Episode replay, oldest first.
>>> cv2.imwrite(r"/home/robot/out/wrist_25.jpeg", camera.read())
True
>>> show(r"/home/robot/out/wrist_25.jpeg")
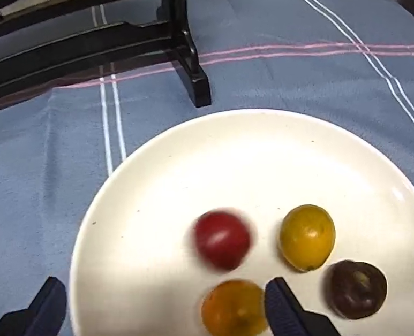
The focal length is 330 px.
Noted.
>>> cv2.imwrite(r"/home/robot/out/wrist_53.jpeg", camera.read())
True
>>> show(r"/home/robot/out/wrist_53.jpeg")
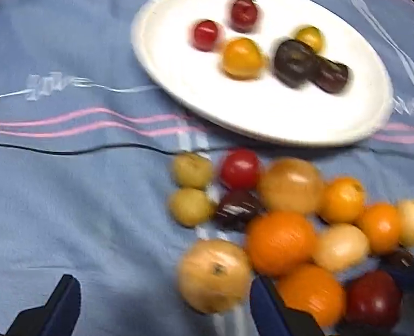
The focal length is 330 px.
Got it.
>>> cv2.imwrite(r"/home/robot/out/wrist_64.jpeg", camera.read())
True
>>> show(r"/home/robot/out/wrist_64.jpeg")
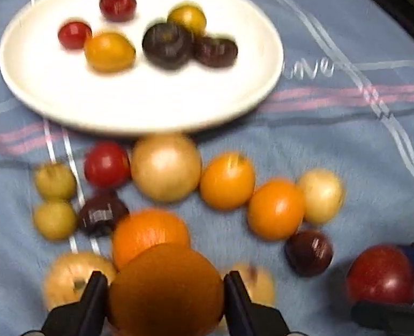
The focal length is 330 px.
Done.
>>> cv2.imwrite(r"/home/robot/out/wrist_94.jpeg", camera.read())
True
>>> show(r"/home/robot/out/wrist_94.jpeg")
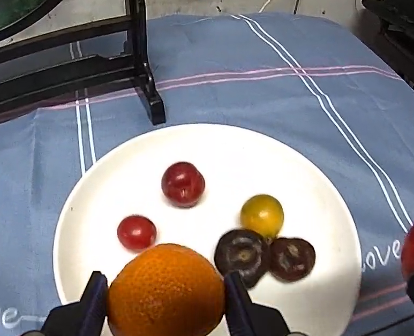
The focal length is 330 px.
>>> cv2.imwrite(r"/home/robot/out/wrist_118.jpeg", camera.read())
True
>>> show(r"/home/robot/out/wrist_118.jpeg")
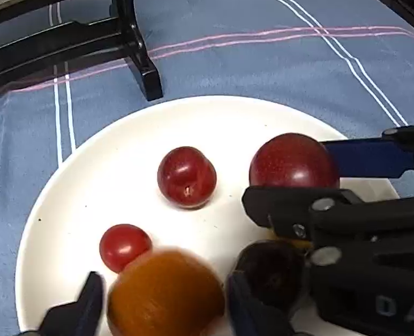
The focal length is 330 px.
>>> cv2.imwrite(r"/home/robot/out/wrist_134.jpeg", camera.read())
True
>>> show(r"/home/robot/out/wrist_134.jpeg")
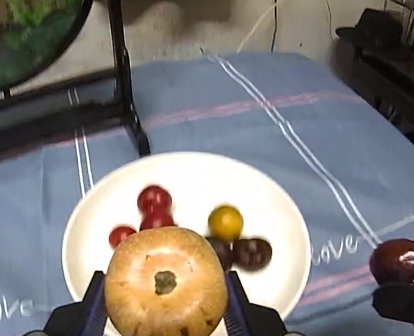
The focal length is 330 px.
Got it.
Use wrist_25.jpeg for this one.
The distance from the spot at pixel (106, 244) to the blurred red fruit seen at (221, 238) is 3 inches.
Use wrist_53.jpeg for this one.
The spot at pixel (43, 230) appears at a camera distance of 8 inches.
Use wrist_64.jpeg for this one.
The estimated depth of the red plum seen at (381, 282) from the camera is 6 inches.
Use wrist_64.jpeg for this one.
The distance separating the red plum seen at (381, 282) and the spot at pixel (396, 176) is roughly 6 inches.
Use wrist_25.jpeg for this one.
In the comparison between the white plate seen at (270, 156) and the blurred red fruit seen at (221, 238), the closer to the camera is the blurred red fruit.
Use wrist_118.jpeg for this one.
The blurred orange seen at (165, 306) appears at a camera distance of 4 inches.
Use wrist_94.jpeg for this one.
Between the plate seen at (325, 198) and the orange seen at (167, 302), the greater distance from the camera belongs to the plate.
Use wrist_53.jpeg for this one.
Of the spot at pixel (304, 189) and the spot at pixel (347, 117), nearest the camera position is the spot at pixel (304, 189).
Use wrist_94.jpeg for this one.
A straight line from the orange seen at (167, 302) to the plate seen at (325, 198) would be 9 inches long.
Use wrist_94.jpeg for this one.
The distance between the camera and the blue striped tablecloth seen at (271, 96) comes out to 17 inches.
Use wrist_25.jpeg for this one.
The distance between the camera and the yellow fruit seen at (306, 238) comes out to 8 inches.
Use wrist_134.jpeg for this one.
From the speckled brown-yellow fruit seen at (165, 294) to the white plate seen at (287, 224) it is 11 inches.
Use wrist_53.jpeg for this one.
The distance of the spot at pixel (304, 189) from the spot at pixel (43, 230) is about 7 inches.
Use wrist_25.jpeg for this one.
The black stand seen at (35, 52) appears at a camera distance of 11 inches.
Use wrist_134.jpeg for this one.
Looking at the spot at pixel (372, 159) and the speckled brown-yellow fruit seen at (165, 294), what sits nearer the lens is the speckled brown-yellow fruit seen at (165, 294).
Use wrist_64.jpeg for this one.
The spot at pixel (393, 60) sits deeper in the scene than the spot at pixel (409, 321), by 10 inches.
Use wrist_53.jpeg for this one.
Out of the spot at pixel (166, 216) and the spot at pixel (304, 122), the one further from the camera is the spot at pixel (304, 122).
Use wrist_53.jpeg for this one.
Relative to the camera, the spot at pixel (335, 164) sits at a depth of 11 inches.
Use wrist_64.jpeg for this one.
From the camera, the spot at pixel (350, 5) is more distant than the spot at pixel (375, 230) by 8 inches.
